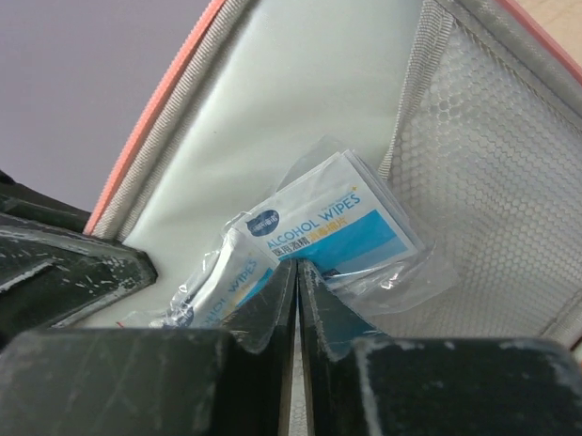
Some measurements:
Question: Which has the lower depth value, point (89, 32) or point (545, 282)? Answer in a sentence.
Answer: From the camera's viewpoint, the closer of point (89, 32) and point (545, 282) is point (545, 282).

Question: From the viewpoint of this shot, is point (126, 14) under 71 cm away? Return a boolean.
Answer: True

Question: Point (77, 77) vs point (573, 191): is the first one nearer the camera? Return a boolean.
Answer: False

